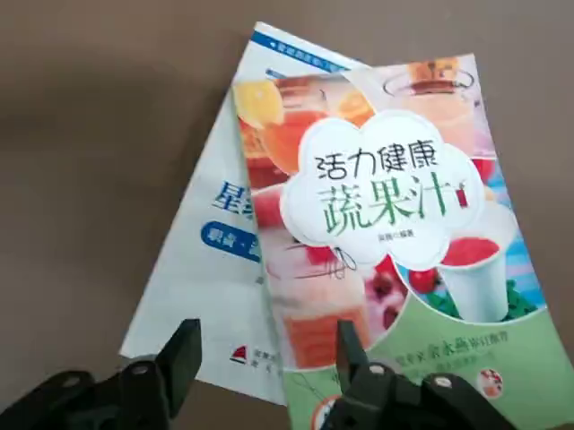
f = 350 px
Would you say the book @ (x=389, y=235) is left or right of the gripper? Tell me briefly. The book @ (x=389, y=235)? right.
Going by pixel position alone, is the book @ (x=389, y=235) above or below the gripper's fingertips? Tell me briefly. In the 2D image, the book @ (x=389, y=235) is above the gripper's fingertips.
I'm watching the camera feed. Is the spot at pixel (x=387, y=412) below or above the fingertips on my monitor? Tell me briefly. The spot at pixel (x=387, y=412) appears below the fingertips in the picture.
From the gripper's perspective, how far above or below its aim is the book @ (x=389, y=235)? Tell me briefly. Roughly 3.1cm up.
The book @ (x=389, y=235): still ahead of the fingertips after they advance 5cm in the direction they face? yes
